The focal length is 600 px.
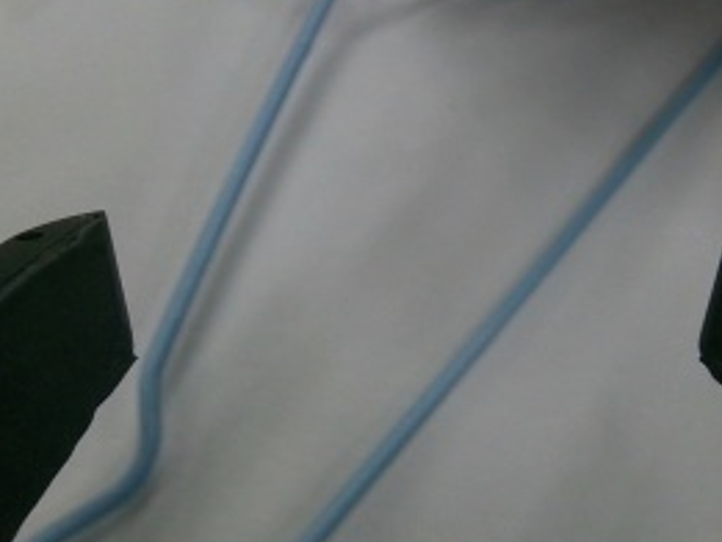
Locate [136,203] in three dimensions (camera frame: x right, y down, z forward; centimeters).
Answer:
(-5.5, -1.7, 14.9)

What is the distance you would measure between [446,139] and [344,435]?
0.09 m

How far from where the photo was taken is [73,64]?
0.16m

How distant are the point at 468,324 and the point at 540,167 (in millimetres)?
58

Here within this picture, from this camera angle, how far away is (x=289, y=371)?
0.453 ft

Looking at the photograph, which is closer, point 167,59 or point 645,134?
point 167,59

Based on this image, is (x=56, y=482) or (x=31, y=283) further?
(x=56, y=482)

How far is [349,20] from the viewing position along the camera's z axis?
0.615ft

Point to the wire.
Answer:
[513,300]

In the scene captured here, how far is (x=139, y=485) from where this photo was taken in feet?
0.40

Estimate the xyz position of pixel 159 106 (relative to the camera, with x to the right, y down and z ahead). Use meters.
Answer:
(-0.053, -0.044, 0.162)

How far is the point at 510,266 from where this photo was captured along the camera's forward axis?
16.1 cm

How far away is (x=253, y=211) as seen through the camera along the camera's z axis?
0.505 feet

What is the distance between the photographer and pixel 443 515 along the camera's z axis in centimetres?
13.0

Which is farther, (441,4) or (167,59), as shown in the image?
(441,4)

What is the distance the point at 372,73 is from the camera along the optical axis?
180 mm

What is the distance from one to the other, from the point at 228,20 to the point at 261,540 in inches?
5.60
